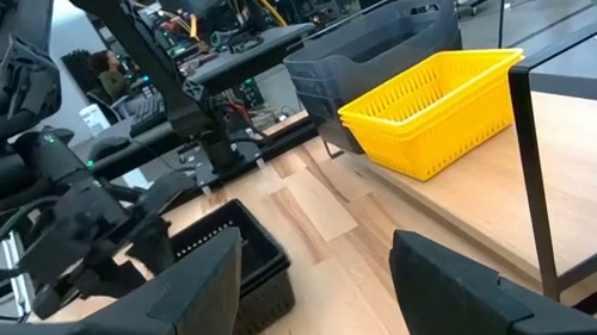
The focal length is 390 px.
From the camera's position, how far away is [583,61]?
0.19 meters

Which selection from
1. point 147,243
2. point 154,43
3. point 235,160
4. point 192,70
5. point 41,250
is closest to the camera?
point 41,250

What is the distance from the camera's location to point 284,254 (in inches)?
13.09

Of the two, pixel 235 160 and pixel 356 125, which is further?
pixel 235 160

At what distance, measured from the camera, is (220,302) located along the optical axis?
80mm

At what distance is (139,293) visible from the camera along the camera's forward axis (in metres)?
0.07

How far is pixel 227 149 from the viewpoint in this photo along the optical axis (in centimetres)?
69.4

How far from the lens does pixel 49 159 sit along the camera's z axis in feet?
1.05

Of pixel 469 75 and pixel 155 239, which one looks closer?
pixel 155 239

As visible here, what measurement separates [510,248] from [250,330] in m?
0.22

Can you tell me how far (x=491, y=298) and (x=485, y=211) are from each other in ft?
0.90

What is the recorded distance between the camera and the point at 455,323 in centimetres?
7.4

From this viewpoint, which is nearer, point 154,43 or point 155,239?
point 155,239

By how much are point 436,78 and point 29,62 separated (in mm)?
423

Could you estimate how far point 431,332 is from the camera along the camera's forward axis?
3.29 inches

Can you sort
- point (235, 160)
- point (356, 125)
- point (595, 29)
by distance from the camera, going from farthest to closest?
point (235, 160), point (356, 125), point (595, 29)

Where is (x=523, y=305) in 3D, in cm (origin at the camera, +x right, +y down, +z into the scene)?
(3.7, 2.3, 6.4)

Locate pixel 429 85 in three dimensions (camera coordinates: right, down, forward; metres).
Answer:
(0.155, -0.098, 0.468)

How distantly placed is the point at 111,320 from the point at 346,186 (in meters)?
0.47

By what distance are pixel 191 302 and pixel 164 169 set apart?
2.911ft

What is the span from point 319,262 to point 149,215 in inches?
6.97

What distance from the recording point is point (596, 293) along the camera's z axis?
0.26 m

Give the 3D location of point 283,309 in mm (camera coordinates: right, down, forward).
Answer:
(-14, 130, 351)
